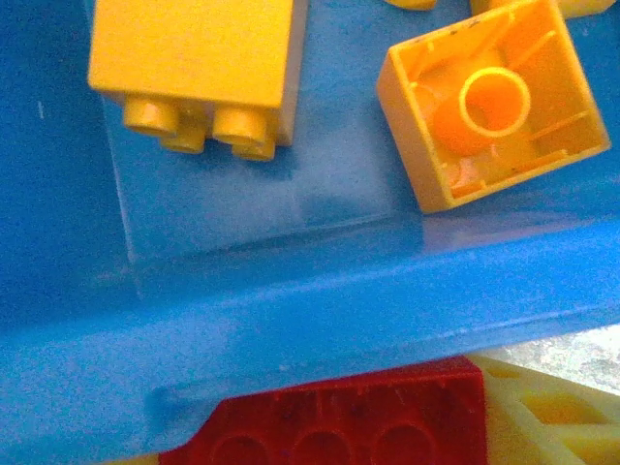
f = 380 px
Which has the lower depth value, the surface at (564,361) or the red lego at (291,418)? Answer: Should be the red lego at (291,418).
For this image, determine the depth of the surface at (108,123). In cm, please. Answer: Depth: 9.1 centimeters.
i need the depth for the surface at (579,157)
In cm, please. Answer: Approximately 6.9 centimeters.
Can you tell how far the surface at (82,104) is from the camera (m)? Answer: Its depth is about 0.085 meters.
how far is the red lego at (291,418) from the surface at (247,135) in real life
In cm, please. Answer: Around 5.3 centimeters.
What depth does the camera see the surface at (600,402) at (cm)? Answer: The camera is 6.6 centimeters from the surface at (600,402).
